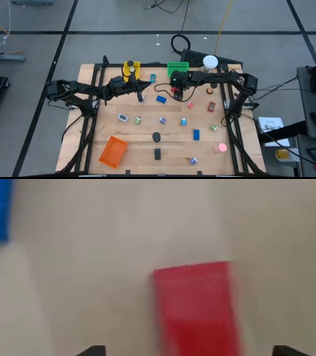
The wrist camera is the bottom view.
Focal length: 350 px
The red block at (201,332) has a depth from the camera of 15.1 cm.
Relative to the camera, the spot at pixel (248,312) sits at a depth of 17.3 cm.
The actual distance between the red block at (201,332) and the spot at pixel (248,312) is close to 3.5 cm.
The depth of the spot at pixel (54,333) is 16.0 cm.
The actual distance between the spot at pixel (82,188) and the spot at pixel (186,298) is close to 7.3 cm.
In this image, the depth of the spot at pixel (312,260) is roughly 18.0 cm.
